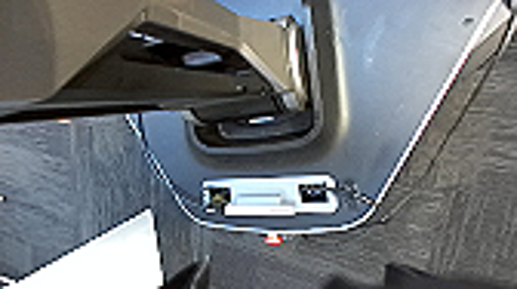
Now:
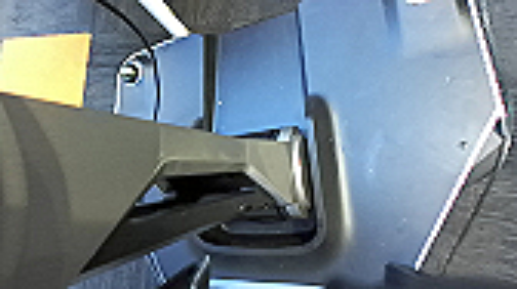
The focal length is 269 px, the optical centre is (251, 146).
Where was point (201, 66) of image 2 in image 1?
out of view
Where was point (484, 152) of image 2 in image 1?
[491, 26]
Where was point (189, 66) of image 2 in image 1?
out of view
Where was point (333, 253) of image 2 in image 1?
[330, 144]
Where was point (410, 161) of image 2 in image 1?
[411, 45]
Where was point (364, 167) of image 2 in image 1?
[363, 56]
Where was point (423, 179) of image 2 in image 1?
[422, 63]
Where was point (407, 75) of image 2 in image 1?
out of view
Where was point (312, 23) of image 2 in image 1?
out of view
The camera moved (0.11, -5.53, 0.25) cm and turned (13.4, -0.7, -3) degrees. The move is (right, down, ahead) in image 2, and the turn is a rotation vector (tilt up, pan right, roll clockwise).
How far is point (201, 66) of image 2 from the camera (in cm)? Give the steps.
Same point in image 1: out of view, so can't triangulate
Estimated depth ~ 51.8 cm
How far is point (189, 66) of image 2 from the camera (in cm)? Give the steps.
Same point in image 1: out of view, so can't triangulate
Estimated depth ~ 53.0 cm
